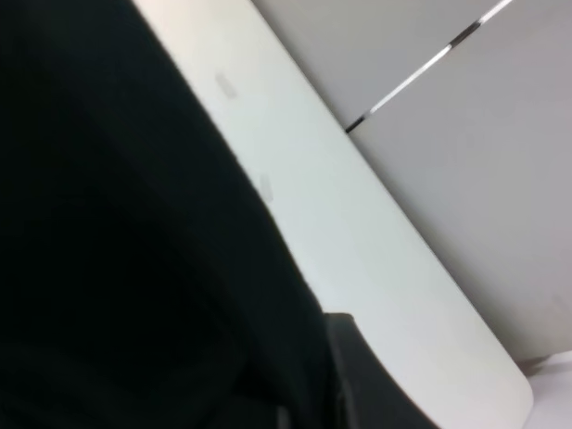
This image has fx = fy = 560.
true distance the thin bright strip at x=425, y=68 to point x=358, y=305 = 27.9 cm
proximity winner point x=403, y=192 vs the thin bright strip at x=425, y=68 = the thin bright strip at x=425, y=68
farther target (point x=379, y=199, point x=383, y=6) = point x=379, y=199
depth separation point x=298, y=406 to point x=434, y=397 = 56.6 cm
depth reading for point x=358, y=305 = 64.9 cm
